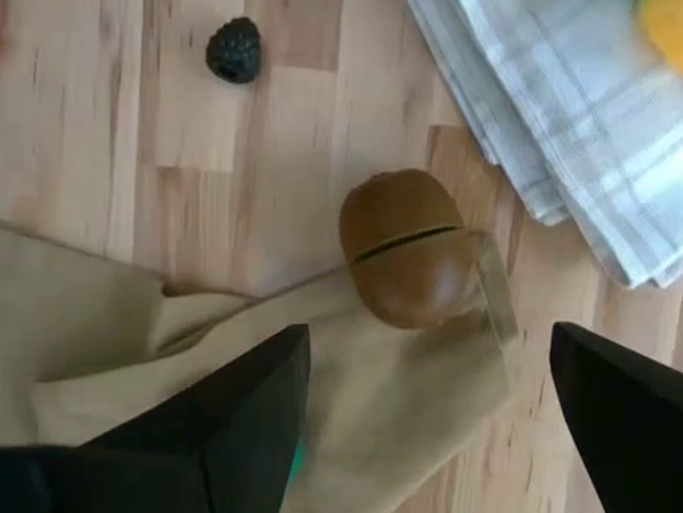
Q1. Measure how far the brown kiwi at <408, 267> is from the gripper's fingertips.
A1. 7.8 centimetres

